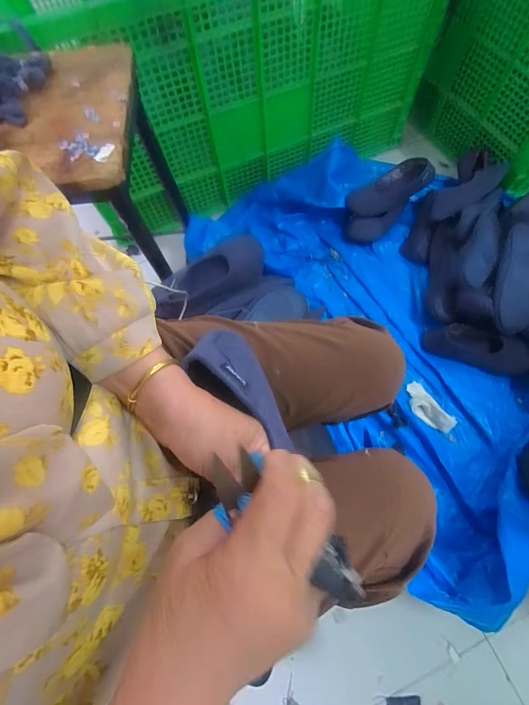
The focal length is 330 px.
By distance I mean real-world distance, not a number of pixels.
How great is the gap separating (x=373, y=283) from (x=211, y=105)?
0.600 m

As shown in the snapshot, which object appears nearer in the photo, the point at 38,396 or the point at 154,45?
the point at 38,396

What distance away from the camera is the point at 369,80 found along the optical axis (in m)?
0.877

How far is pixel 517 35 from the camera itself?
2.476 ft

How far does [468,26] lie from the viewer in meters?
0.806

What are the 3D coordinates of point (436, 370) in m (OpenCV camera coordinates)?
(0.431, 0.041, 0.808)

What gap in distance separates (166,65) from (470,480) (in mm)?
1079

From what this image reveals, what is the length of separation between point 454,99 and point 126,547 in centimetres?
136.1

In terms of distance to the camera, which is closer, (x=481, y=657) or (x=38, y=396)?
(x=38, y=396)

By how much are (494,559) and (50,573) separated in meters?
0.854

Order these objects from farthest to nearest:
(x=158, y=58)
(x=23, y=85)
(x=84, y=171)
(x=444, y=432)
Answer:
(x=444, y=432) > (x=158, y=58) > (x=23, y=85) > (x=84, y=171)

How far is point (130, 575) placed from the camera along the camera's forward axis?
0.236m

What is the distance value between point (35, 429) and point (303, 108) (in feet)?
3.362

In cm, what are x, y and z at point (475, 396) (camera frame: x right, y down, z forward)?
(51.8, 10.5, 79.1)

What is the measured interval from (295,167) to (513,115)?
600 millimetres

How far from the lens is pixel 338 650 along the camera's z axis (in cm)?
66.9

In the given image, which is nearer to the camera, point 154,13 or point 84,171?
point 84,171

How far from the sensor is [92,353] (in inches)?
9.90

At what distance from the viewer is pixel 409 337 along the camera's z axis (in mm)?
846

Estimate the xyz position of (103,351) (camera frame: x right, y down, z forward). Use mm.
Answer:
(-121, -2, 251)

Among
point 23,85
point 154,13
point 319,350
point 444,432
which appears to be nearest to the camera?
point 319,350

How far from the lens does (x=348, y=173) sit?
0.993 m

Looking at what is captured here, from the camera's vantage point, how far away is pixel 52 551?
0.163 meters
